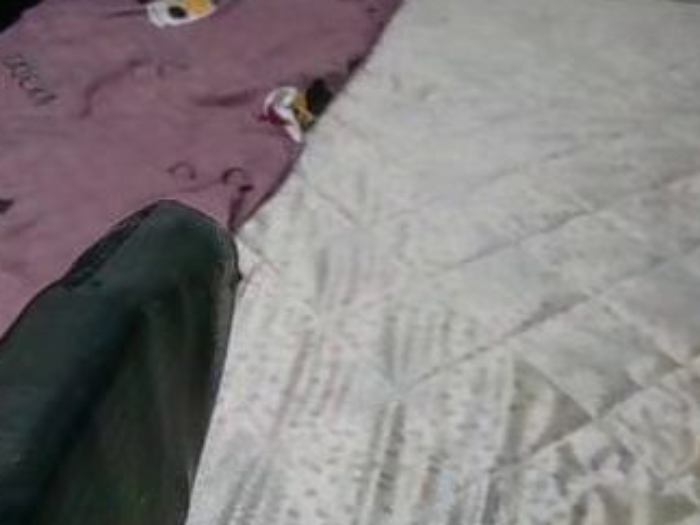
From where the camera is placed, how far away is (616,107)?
976 mm

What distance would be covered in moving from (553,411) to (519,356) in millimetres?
58

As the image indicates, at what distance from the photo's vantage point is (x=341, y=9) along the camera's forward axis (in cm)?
112.5

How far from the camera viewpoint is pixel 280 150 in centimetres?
88.3

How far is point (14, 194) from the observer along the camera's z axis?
826mm

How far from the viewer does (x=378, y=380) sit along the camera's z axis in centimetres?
64.5

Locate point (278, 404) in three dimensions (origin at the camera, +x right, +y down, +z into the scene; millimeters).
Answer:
(-47, 98, 632)

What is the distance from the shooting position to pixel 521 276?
0.735 meters

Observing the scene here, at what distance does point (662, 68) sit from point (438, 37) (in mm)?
288

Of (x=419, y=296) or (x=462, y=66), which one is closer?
(x=419, y=296)

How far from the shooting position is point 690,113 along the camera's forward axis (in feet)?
3.148

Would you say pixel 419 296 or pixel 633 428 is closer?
pixel 633 428

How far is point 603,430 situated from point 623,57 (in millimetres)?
641

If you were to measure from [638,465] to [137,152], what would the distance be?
54.9cm

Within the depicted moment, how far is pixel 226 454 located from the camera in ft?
1.966

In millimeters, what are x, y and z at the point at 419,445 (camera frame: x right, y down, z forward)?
(48, 122, 596)

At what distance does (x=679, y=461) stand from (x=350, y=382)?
23.4cm

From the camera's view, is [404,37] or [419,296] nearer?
[419,296]

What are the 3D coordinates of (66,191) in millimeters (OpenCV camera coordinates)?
(-251, -64, 824)

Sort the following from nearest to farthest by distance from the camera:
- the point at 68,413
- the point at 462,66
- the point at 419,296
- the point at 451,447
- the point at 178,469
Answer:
the point at 68,413
the point at 178,469
the point at 451,447
the point at 419,296
the point at 462,66

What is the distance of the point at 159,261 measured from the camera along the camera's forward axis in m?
0.085

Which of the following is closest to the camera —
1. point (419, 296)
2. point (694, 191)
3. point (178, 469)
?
point (178, 469)

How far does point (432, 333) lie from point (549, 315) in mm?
96
